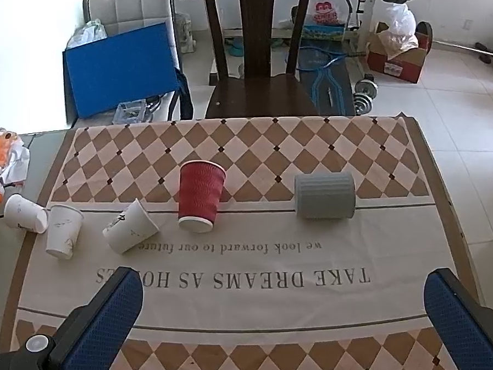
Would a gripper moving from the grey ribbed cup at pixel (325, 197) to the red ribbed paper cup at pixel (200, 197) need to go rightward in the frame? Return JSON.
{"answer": "no"}
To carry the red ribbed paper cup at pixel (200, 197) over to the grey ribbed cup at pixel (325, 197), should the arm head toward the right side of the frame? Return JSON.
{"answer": "yes"}
